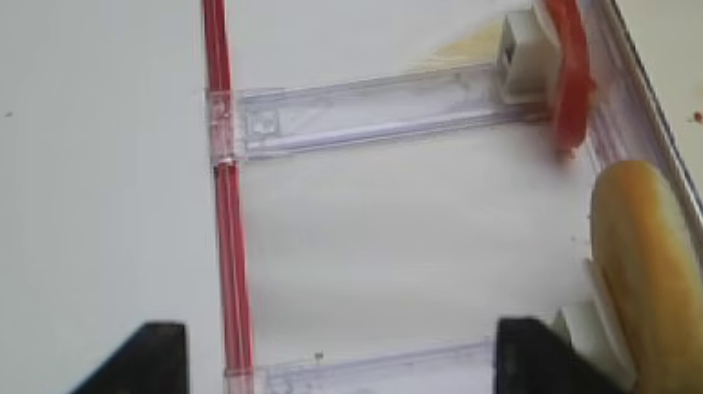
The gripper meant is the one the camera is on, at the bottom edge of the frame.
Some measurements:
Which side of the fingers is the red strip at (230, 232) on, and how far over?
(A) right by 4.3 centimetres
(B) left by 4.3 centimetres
(B) left by 4.3 centimetres

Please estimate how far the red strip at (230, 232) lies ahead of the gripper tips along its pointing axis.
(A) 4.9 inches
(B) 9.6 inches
(B) 9.6 inches

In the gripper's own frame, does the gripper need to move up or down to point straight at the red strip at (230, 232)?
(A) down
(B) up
(A) down

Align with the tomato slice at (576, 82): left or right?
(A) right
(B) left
(A) right

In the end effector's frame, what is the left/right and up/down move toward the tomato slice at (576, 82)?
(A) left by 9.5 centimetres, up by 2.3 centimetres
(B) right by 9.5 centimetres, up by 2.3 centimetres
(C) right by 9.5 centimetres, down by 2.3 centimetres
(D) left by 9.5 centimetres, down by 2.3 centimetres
(C) right by 9.5 centimetres, down by 2.3 centimetres

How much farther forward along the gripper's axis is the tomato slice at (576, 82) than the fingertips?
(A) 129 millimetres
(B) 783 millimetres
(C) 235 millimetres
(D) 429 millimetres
(C) 235 millimetres

